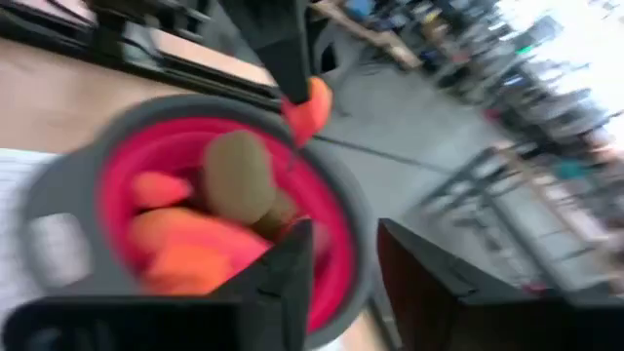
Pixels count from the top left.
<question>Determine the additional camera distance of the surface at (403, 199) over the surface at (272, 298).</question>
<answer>2.74 m.</answer>
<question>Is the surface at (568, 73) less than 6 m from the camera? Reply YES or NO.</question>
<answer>YES.</answer>
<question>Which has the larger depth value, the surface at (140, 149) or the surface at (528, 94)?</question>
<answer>The surface at (528, 94).</answer>
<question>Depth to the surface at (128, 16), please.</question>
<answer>0.48 m.</answer>
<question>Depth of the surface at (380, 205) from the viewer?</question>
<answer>2.52 m.</answer>
